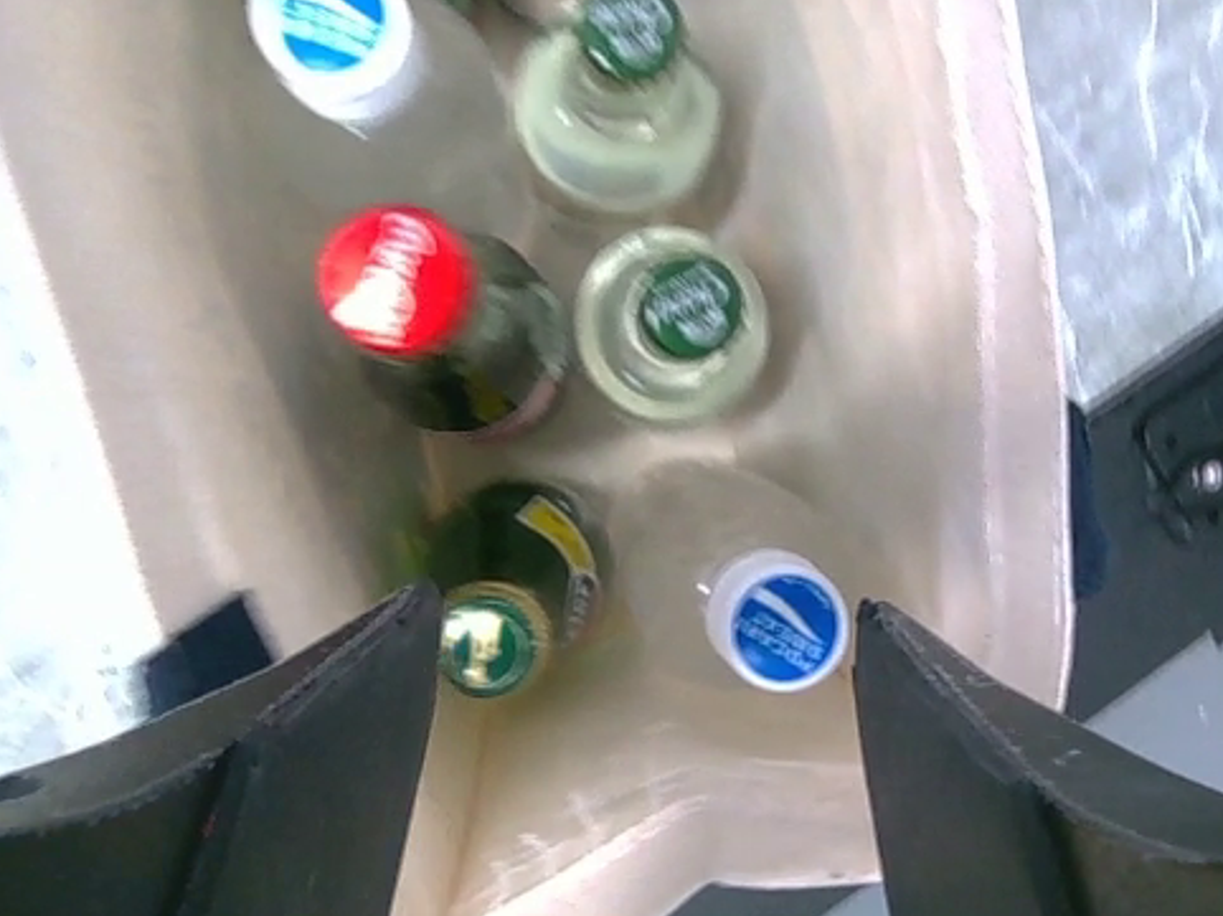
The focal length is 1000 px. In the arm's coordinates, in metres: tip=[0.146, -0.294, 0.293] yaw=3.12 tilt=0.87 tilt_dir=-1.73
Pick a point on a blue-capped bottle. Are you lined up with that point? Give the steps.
Blue-capped bottle: pixel (732, 569)
Spot straight below the gripper: (587, 542)
Offset right in the picture ≈ 0.030 m
Offset up in the picture ≈ -0.001 m
Picture right, in the arm's axes = (cos(yaw), sin(yaw)) = (cos(3.12), sin(3.12)) = (-1.000, 0.022)
Picture up, in the arm's axes = (-sin(yaw), cos(yaw)) = (-0.022, -1.000)
Move = offset right × picture right + offset up × picture up = 0.030 × (-1.000, 0.022) + (-0.001) × (-0.022, -1.000) = (-0.030, 0.002) m
New position = tip + move = (0.146, -0.294) + (-0.030, 0.002) = (0.116, -0.292) m
Distance to move = √((-0.030)² + 0.002²) = 0.030 m
Lined up (within 0.02 m)? 0.030 ≥ 0.02, so no
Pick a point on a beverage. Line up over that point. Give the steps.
Beverage: pixel (671, 308)
Spot straight below the gripper: (587, 542)
Offset right in the picture ≈ 0.018 m
Offset up in the picture ≈ 0.063 m
Picture right, in the arm's axes = (cos(yaw), sin(yaw)) = (cos(3.12), sin(3.12)) = (-1.000, 0.022)
Picture up, in the arm's axes = (-sin(yaw), cos(yaw)) = (-0.022, -1.000)
Move = offset right × picture right + offset up × picture up = 0.018 × (-1.000, 0.022) + 0.063 × (-0.022, -1.000) = (-0.019, -0.063) m
New position = tip + move = (0.146, -0.294) + (-0.019, -0.063) = (0.127, -0.357) m
Distance to move = √((-0.019)² + (-0.063)²) = 0.066 m
Already lined up (within 0.02 m)? 0.066 ≥ 0.02, so no
